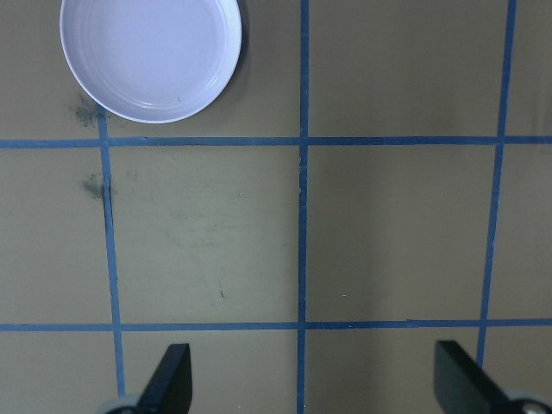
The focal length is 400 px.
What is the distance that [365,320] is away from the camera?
52.7 cm

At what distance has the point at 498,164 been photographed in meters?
0.495

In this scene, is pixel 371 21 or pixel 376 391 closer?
pixel 371 21

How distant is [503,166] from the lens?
49.6 centimetres

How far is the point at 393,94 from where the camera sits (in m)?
0.479

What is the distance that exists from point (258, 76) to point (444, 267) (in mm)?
337

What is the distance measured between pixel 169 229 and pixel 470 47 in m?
0.426

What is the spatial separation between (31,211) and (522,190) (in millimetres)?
616

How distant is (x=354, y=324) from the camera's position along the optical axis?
528mm

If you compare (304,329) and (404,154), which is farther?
(304,329)

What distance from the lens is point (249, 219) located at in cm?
50.2

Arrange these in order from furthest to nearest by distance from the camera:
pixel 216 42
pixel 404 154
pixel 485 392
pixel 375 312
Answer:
1. pixel 375 312
2. pixel 404 154
3. pixel 216 42
4. pixel 485 392

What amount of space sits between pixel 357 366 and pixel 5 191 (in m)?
0.505

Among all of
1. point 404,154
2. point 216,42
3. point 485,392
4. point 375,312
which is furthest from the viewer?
point 375,312

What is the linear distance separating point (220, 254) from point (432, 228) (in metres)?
0.272

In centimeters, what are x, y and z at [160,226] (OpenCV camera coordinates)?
(-15.1, 2.7, 50.1)

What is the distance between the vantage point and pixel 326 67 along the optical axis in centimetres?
47.2

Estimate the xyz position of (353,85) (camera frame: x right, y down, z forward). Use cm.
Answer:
(8.6, -14.2, 47.6)

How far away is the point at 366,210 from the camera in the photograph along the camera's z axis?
50.2 cm

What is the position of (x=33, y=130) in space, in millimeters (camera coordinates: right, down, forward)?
(-299, -89, 479)

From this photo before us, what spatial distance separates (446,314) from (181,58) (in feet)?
1.524

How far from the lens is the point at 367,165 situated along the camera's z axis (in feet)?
1.616
